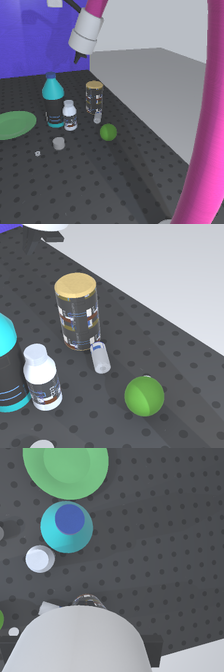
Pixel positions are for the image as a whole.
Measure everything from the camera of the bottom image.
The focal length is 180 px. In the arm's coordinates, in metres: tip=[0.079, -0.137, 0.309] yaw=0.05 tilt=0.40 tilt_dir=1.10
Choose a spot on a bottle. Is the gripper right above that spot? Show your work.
Bottle: at (40, 558)
Going straight down, the gripper lands at: (71, 574)
Offset right in the picture ≈ -0.050 m
Offset up in the picture ≈ 0.038 m
Picture right, in the arm's axes = (cos(yaw), sin(yaw)) = (cos(0.05), sin(0.05)) = (0.999, 0.050)
Picture up, in the arm's axes = (-sin(yaw), cos(yaw)) = (-0.050, 0.999)
Move = offset right × picture right + offset up × picture up = -0.050 × (0.999, 0.050) + 0.038 × (-0.050, 0.999) = (-0.052, 0.035) m
New position = tip + move = (0.079, -0.137) + (-0.052, 0.035) = (0.027, -0.102) m
Length of the move = √((-0.052)² + 0.035²) = 0.063 m
Lined up (within 0.02 m)? 0.063 ≥ 0.02, so no
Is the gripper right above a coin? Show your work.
Coin: at (13, 631)
Going straight down, the gripper lands at: (71, 574)
Offset right in the picture ≈ -0.112 m
Offset up in the picture ≈ -0.109 m
Picture right, in the arm's axes = (cos(yaw), sin(yaw)) = (cos(0.05), sin(0.05)) = (0.999, 0.050)
Picture up, in the arm's axes = (-sin(yaw), cos(yaw)) = (-0.050, 0.999)
Move = offset right × picture right + offset up × picture up = -0.112 × (0.999, 0.050) + (-0.109) × (-0.050, 0.999) = (-0.106, -0.114) m
New position = tip + move = (0.079, -0.137) + (-0.106, -0.114) = (-0.027, -0.251) m
Length of the move = √((-0.106)² + (-0.114)²) = 0.156 m
Lined up (within 0.02 m)? 0.156 ≥ 0.02, so no
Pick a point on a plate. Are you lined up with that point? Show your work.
Plate: at (66, 468)
Going straight down, the gripper lands at: (71, 574)
Offset right in the picture ≈ -0.006 m
Offset up in the picture ≈ 0.217 m
Picture right, in the arm's axes = (cos(yaw), sin(yaw)) = (cos(0.05), sin(0.05)) = (0.999, 0.050)
Picture up, in the arm's axes = (-sin(yaw), cos(yaw)) = (-0.050, 0.999)
Move = offset right × picture right + offset up × picture up = -0.006 × (0.999, 0.050) + 0.217 × (-0.050, 0.999) = (-0.017, 0.216) m
New position = tip + move = (0.079, -0.137) + (-0.017, 0.216) = (0.062, 0.079) m
Length of the move = √((-0.017)² + 0.216²) = 0.217 m
Lined up (within 0.02 m)? 0.217 ≥ 0.02, so no
